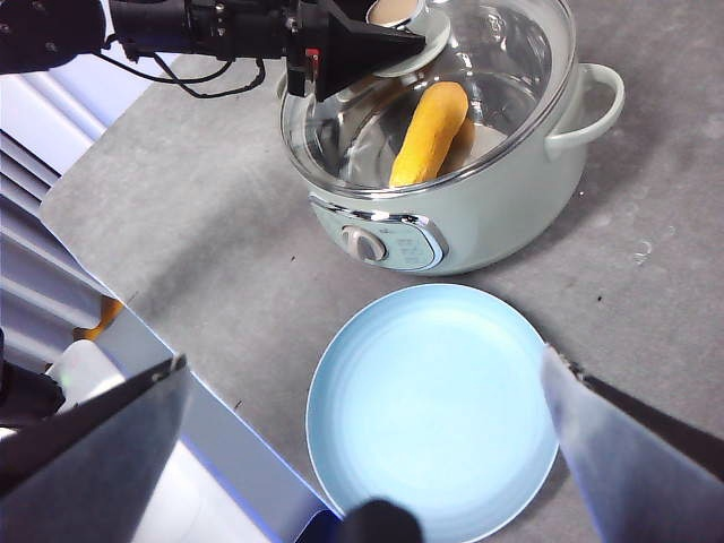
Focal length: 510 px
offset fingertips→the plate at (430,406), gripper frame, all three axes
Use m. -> 0.048 meters to the right, then 0.176 meters down, then 0.224 meters forward
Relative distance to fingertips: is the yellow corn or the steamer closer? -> The steamer
